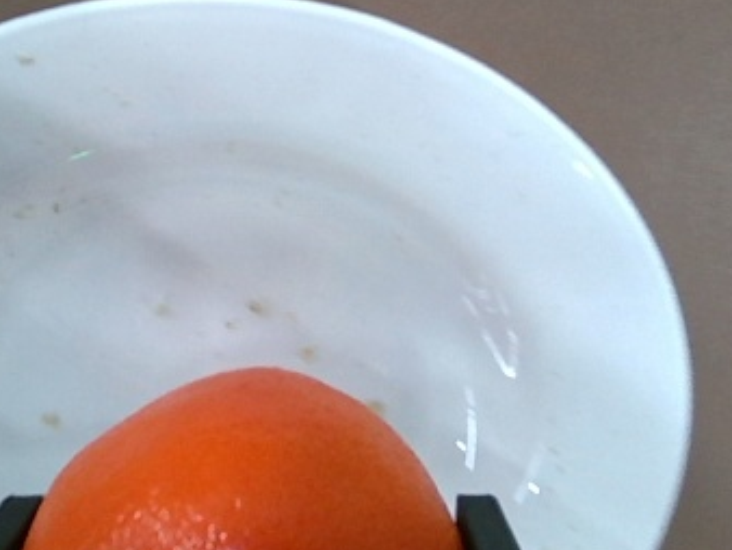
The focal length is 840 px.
Along the viewing direction, how far away is the white plate at pixel (165, 178)? Report lengths in cm. Roughly is fine.
Answer: 19 centimeters.
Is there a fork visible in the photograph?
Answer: No, there is no fork visible in the photograph.
I wonder if pixel (137, 141) is further away from the camera than pixel (336, 475). (yes/no)
Answer: Yes.
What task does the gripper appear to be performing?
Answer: The gripper appears to be picking up or placing a round orange-red object over a plate.
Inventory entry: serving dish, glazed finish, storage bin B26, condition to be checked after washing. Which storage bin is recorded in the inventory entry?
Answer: The inventory entry records storage bin B26.
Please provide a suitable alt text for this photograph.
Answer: A rounded orange-red object sits between dark gripper tips above a white plate on a brown surface.
